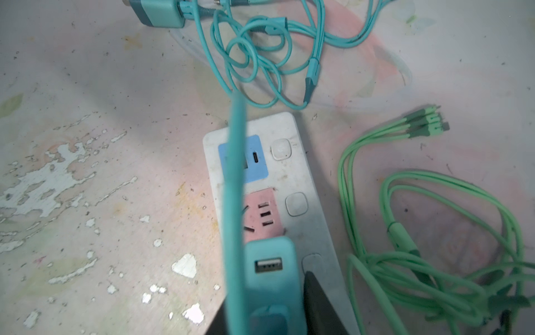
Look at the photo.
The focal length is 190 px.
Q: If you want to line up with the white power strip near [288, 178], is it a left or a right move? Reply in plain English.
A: To bring the tool in line with the white power strip near [288, 178], nudge it right.
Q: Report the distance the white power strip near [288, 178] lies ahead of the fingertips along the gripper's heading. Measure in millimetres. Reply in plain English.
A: Moving straight along its axis, the tool tip reaches the level of the white power strip near [288, 178] after 68 mm.
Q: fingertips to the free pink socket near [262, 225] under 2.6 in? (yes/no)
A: yes
